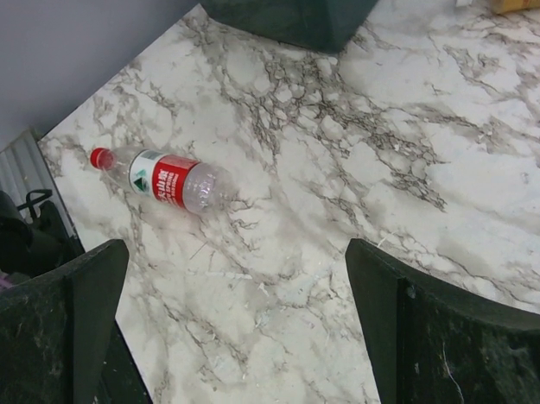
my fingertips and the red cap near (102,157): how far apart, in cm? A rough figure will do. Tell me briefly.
Close to 44 cm.
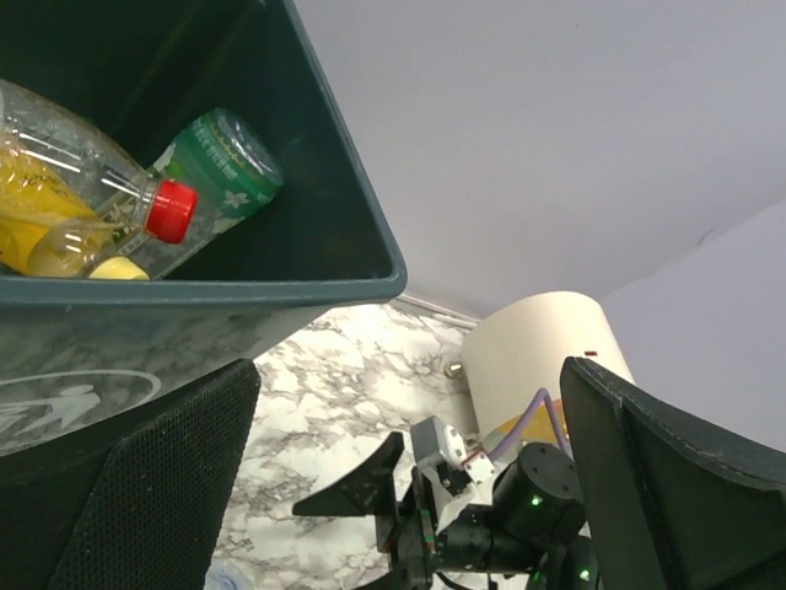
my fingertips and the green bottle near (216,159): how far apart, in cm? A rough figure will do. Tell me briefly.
Close to 23 cm.
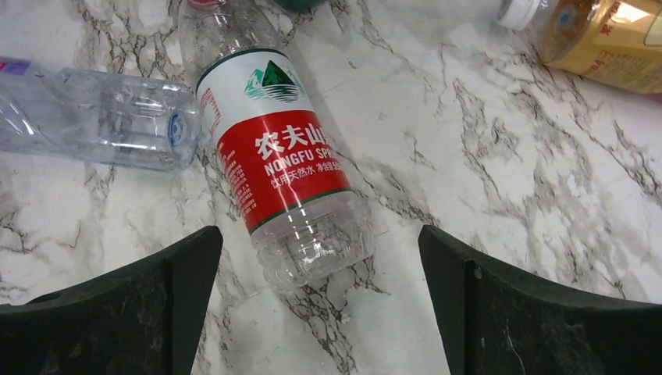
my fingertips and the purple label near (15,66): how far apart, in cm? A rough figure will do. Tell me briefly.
Close to 21 cm.
